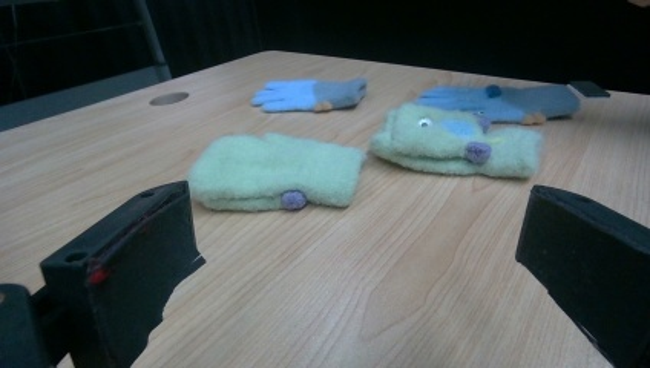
**Could you tell me how long the green mitten near 273,172 is in the real world (cm)? No need to be exact. Tell me briefly.**
Looks like 11 cm.

**Find the distance between the green mitten near 273,172 and the camera. Give it in cm. No need to be exact. Tell me briefly.**
Close to 21 cm.

**Find the distance between the fuzzy light-blue glove near 301,95 and the camera. Give it in cm. No need to be exact. Tell me briefly.**
Somewhere near 37 cm.

